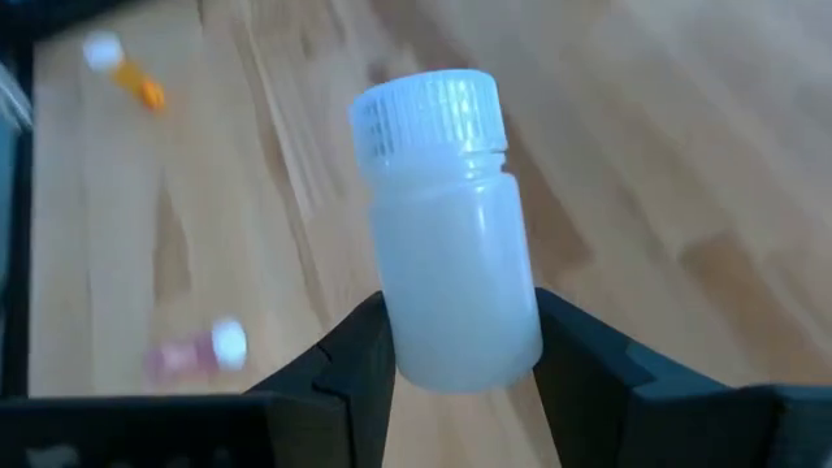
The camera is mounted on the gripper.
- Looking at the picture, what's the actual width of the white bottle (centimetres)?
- 3.2 centimeters
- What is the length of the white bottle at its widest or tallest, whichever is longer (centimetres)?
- 6.4 centimeters
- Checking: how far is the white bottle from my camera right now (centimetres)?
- 8.2 centimeters
